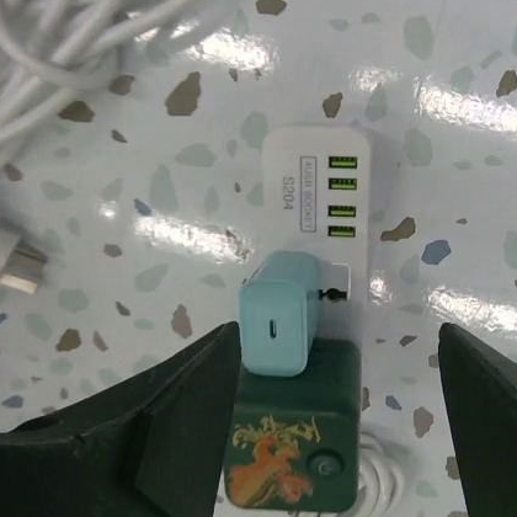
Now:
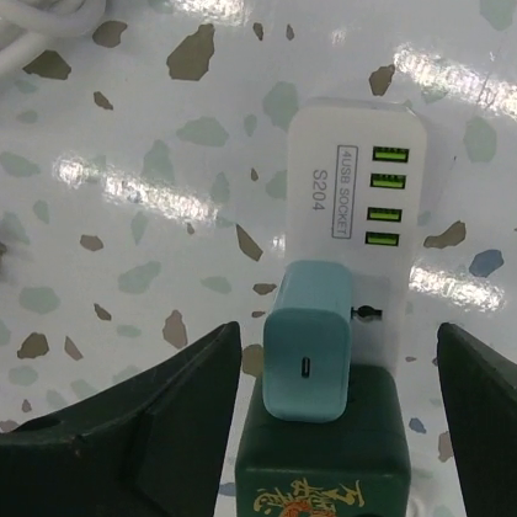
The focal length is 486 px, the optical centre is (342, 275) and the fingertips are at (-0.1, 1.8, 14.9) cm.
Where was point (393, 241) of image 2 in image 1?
[351, 233]
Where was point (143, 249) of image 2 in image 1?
[153, 253]
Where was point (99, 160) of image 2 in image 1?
[117, 183]
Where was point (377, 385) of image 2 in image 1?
[341, 353]
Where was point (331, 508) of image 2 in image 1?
[294, 443]
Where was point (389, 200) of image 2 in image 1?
[345, 199]
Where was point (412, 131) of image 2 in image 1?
[358, 142]
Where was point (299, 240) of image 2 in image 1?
[275, 235]
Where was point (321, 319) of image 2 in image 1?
[284, 289]
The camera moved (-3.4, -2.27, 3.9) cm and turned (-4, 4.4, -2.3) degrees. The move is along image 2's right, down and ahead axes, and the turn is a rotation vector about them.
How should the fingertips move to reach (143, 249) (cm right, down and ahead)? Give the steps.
In image 1: (153, 253)
Lens distortion: small
Corrected for the turn = (153, 253) rotated by (4, -4.4, 2.3) degrees = (109, 209)
Shift in y = 209 - 249 = -40 px
Pixels from centre = 209 - 275 = -66 px
Depth = (focal length · move down - pixels from centre · move ahead) / shift = (486 · (-2.27) - (-66) · 3.9) / (-40) = (-1103.22 - (-257.4)) / (-40) = -845.82 / (-40) = 21.1 cm
Right of the camera = (x - centre x) · depth / focal length = (143 - 342) · 21.1 / 486 = -8.6 cm
Down from the camera = (y - centre y) · depth / focal length = (249 - 275) · 21.1 / 486 = -1.1 cm
From the fingertips = (right, down, depth) - fingertips = (-8.6, -1.1, 21.1) - (-0.1, 1.8, 14.9) = (-8.5, -2.9, 6.2) cm
Between the fingers? no
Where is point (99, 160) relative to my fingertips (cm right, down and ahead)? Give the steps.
In image 1: (117, 183)
Lens distortion: small
Corrected for the turn = (117, 183) rotated by (4, -4.4, 2.3) degrees = (70, 133)
Shift in x = 70 - 99 = -29 px
Pixels from centre = 70 - 342 = -272 px
Depth = (focal length · move right - pixels from centre · move ahead) / shift = (486 · (-3.4) - (-272) · 3.9) / (-29) = (-1652.4 - (-1060.8)) / (-29) = -591.6 / (-29) = 20.4 cm
Right of the camera ≈ -10.4 cm
Down from the camera ≈ -4.9 cm
From the fingertips = (right, down, depth) - fingertips = (-10.4, -4.9, 20.4) - (-0.1, 1.8, 14.9) = (-10.3, -6.7, 5.5) cm
Between the fingers? no
